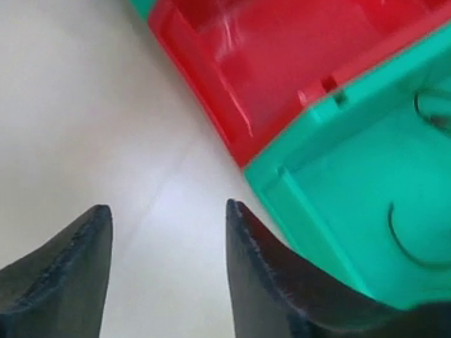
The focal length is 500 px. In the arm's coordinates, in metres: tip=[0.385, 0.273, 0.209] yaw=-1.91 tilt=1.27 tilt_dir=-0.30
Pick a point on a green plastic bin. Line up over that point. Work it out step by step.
Green plastic bin: at (358, 153)
Going straight down, the gripper lands at: (215, 288)
Offset right in the image ~ 0.094 m
Offset up in the image ~ 0.078 m
Image right, in the arm's axes = (cos(yaw), sin(yaw)) = (cos(-1.91), sin(-1.91)) = (-0.333, -0.943)
Image up, in the arm's axes = (-sin(yaw), cos(yaw)) = (0.943, -0.333)
Move = offset right * image right + offset up * image up = 0.094 * (-0.333, -0.943) + 0.078 * (0.943, -0.333) = (0.042, -0.115) m
Target = tip + move = (0.385, 0.273) + (0.042, -0.115) = (0.427, 0.158) m
Distance to move = sqrt(0.042**2 + (-0.115)**2) = 0.122 m
Lined up already (within 0.02 m)? 0.122 >= 0.02, so no
